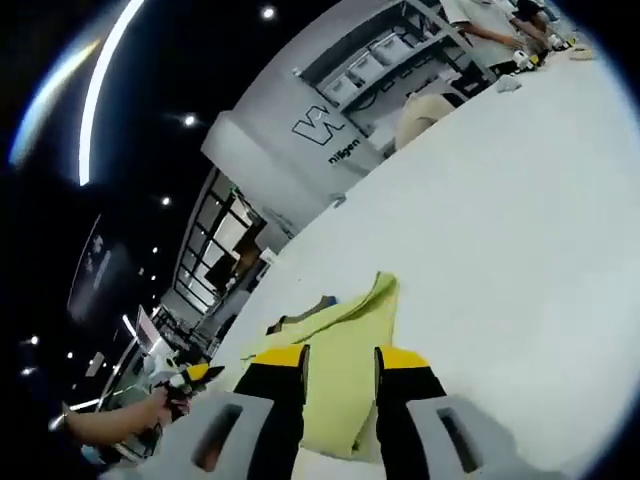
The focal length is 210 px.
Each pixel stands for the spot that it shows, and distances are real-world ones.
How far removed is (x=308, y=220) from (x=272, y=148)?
107.1 cm

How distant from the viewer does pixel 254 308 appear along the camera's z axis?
694 millimetres

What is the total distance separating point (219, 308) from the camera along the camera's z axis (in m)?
2.428

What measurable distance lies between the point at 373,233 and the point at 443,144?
1.055 feet

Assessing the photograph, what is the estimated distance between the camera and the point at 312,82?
1.758 m

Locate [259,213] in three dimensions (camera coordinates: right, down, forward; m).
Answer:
(-0.928, -0.469, 2.545)

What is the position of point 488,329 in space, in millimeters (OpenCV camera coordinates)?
(107, 54, 108)

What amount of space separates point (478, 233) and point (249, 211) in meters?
2.790

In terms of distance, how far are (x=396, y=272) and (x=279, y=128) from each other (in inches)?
107.98

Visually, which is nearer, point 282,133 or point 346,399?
point 346,399

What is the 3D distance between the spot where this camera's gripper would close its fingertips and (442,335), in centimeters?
7.4

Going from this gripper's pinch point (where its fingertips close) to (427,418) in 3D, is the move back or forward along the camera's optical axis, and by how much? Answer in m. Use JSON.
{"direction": "back", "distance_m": 0.080}

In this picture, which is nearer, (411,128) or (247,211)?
(411,128)

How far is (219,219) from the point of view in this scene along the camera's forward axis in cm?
377.2

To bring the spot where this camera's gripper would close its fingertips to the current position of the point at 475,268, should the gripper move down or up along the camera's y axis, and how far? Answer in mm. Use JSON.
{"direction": "up", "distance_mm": 40}

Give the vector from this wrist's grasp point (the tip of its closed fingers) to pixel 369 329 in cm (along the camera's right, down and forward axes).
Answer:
(2.7, 2.7, 7.9)

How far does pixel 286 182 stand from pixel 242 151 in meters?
0.747

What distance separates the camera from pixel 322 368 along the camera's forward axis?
206mm

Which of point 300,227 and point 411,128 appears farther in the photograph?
point 300,227

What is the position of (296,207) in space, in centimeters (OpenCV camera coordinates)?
(-45.6, -54.2, 260.7)

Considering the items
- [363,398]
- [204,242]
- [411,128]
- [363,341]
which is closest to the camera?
[363,398]

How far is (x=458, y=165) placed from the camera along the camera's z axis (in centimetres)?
30.7

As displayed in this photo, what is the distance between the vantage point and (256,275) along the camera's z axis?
233.7cm

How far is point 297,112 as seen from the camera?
2200mm

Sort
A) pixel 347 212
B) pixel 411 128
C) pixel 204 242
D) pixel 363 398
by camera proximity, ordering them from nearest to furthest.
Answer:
pixel 363 398, pixel 347 212, pixel 411 128, pixel 204 242

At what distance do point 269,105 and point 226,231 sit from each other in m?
2.641

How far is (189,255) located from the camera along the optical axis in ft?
14.711
